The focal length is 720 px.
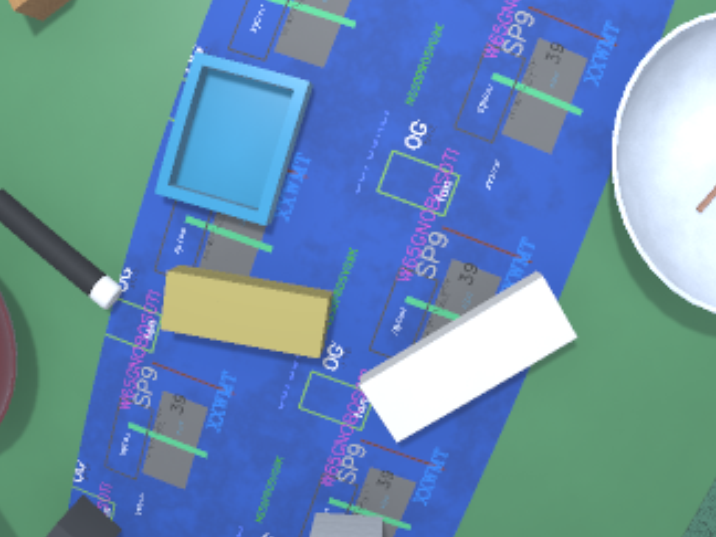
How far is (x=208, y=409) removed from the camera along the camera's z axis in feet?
1.546

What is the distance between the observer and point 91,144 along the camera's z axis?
452 mm

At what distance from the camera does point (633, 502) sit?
0.462m

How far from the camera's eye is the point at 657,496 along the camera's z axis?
1.511 ft

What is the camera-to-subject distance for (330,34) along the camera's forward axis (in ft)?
1.416

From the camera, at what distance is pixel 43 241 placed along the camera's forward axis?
0.444 metres

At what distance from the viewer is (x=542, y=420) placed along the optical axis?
1.503 ft
